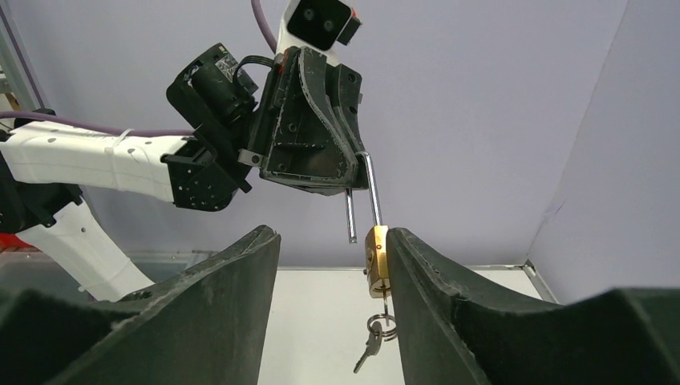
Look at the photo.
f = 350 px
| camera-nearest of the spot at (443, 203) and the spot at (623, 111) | The spot at (623, 111) |
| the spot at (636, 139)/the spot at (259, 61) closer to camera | The spot at (259, 61) |
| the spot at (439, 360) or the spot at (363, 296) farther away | The spot at (363, 296) |
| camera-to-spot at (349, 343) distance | 64 cm |
